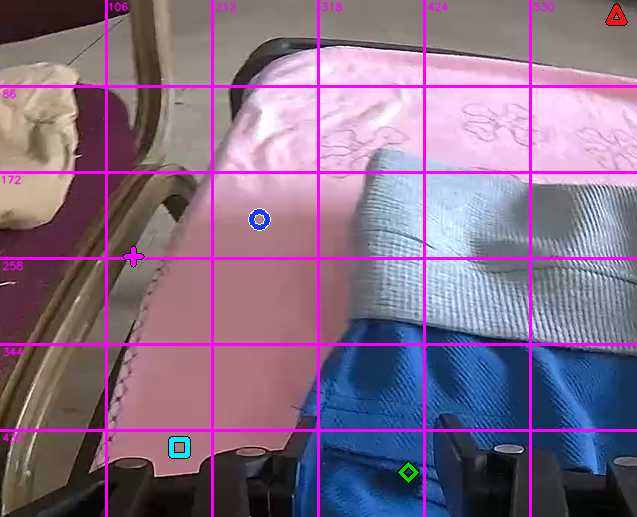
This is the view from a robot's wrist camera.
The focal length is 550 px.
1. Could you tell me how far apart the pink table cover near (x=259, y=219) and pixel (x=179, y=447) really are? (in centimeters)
14.5 cm
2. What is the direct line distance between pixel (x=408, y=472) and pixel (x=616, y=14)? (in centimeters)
221.5 cm
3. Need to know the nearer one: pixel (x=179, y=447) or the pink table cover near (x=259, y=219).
pixel (x=179, y=447)
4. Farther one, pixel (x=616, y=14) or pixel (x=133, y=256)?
pixel (x=616, y=14)
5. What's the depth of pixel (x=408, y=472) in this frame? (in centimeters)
17.8 cm
